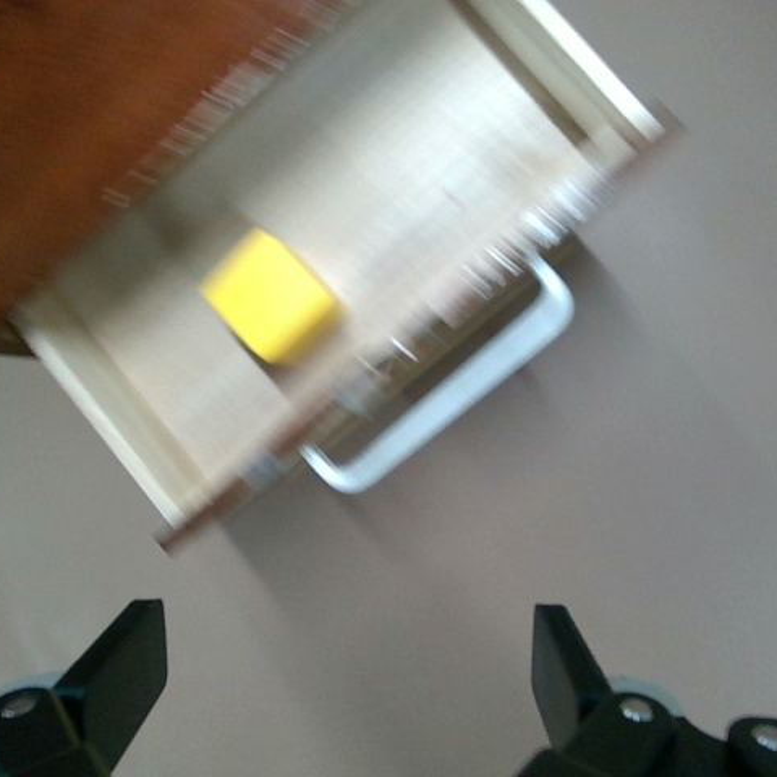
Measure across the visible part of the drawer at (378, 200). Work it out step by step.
True span ≈ 32.9 cm
Edges: (105, 439), (573, 30)
Span in the image = sqrt((573 - 105)^2 + (439 - 30)^2) = 622 px
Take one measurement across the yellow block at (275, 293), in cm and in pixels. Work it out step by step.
True span ≈ 5.2 cm
Edges: (237, 333), (305, 264)
Span in the image = sqrt((305 - 237)^2 + (333 - 264)^2) = 97 px
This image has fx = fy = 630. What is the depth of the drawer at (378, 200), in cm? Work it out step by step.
Depth = focal length * true span / span in the image = 630 * 32.9 / 622 = 33.3 cm
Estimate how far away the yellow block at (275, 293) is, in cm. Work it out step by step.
Depth = focal length * true span / span in the image = 630 * 5.2 / 97 = 33.8 cm
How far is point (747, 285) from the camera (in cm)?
44.6
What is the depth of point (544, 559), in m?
0.467
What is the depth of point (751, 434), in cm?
44.6
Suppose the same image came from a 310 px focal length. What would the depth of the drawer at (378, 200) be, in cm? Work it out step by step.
Depth = focal length * true span / span in the image = 310 * 32.9 / 622 = 16.4 cm
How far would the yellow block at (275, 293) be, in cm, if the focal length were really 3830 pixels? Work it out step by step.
Depth = focal length * true span / span in the image = 3830 * 5.2 / 97 = 205.3 cm
